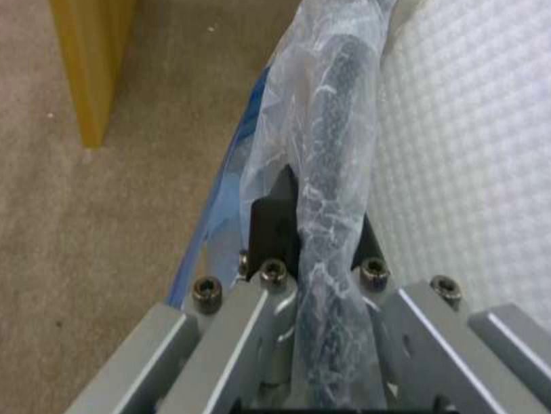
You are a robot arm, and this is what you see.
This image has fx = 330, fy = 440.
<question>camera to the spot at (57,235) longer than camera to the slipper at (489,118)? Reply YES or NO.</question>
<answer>YES</answer>
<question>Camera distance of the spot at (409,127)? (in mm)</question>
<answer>178 mm</answer>
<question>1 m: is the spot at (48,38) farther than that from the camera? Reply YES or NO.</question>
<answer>NO</answer>
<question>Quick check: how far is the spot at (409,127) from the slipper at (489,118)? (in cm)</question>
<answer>3.7 cm</answer>
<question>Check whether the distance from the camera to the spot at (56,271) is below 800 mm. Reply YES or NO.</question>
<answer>YES</answer>
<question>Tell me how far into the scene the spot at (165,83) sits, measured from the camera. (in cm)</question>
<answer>59.7 cm</answer>
